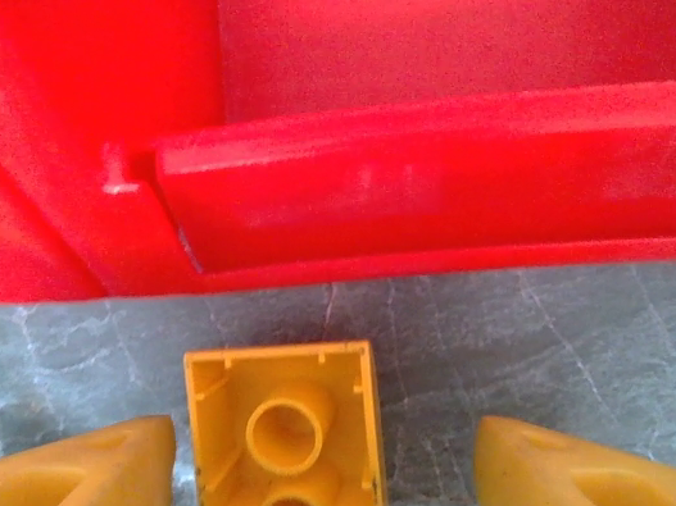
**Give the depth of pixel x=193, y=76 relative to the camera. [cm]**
8.6cm

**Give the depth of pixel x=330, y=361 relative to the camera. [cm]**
9.3cm

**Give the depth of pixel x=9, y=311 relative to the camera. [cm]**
11.4cm

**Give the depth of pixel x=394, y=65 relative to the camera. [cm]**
10.0cm

